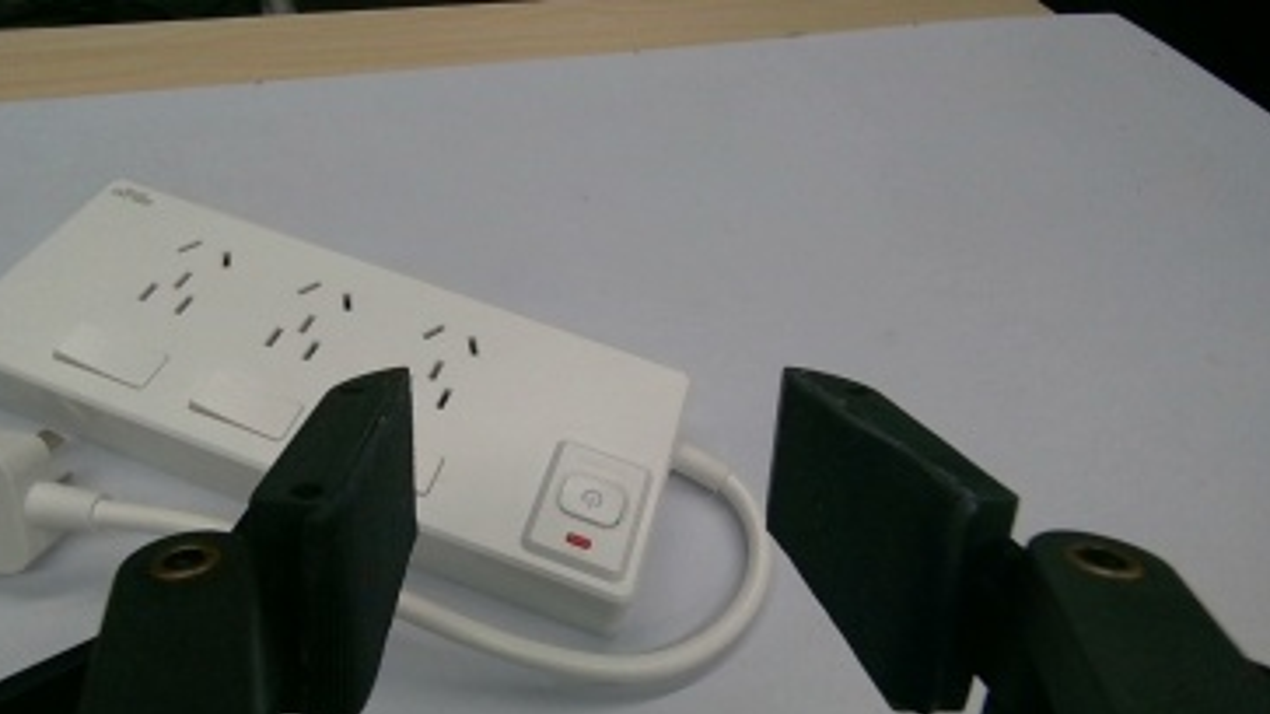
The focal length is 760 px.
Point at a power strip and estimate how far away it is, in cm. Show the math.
Position in the image: (173, 323)
Edges: (8, 274), (656, 509)
Span in pixels = √((656 - 8)² + (509 - 274)²) = 689 px
Actual span ≈ 21.4 cm
Depth = focal length · actual span / span in pixels = 760 · 21.4 / 689 = 23.6 cm
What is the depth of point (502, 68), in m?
0.39
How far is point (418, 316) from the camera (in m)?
0.25
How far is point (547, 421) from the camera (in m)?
0.23
